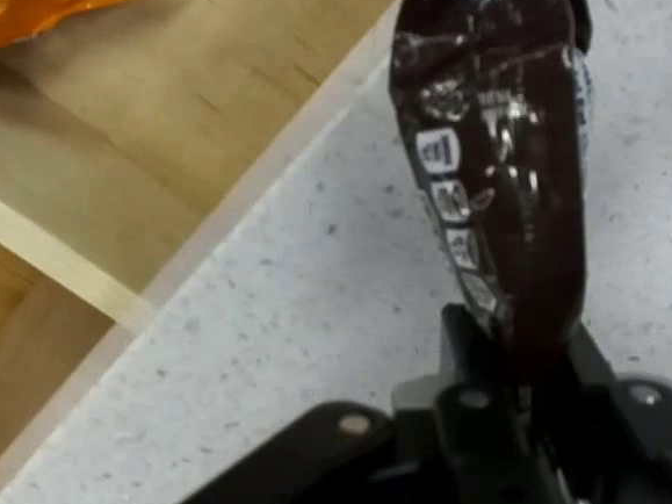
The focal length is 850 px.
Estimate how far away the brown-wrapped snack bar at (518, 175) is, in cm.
12.3
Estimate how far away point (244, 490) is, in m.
0.107
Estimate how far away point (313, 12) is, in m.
0.321
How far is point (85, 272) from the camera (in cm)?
26.3
